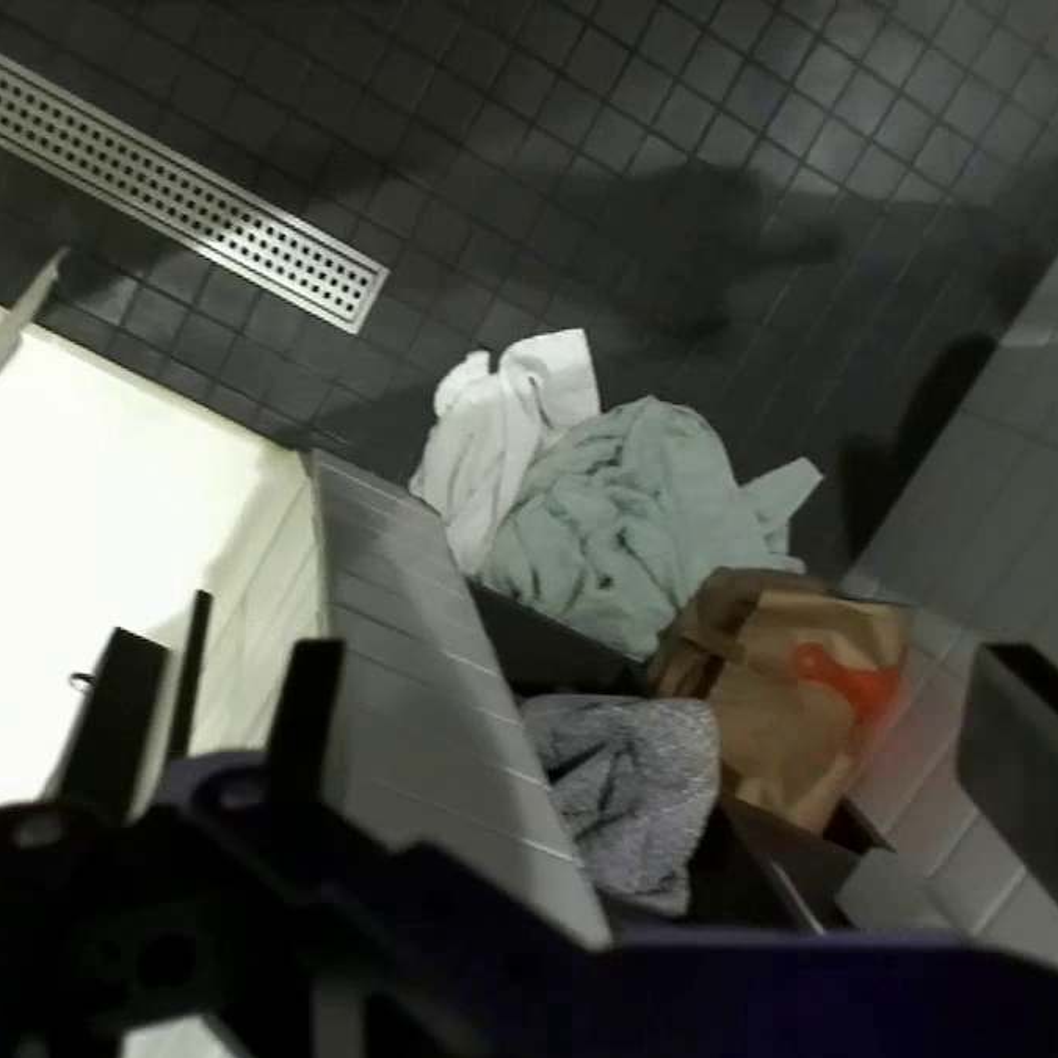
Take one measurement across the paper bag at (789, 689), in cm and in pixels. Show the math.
Real size ≈ 21.9 cm
Edge pixels: (664, 633), (873, 727)
Apparent size = √((873 - 664)² + (727 - 633)²) = 229 px
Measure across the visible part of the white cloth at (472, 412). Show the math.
Real size ≈ 12.0 cm
Edge pixels: (440, 386), (532, 459)
Apparent size = √((532 - 440)² + (459 - 386)²) = 117 px
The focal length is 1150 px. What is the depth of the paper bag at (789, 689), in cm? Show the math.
Depth = focal length × real size / apparent size = 1150 × 21.9 / 229 = 110.0 cm
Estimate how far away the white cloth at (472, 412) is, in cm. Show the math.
Depth = focal length × real size / apparent size = 1150 × 12.0 / 117 = 117.9 cm
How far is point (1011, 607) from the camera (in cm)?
105.1
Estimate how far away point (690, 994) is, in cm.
8.3
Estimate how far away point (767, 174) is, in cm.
114.9
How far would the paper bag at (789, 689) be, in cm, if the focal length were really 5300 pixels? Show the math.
Depth = focal length × real size / apparent size = 5300 × 21.9 / 229 = 506.9 cm
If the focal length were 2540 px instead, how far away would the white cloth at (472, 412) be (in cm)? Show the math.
Depth = focal length × real size / apparent size = 2540 × 12.0 / 117 = 260.5 cm
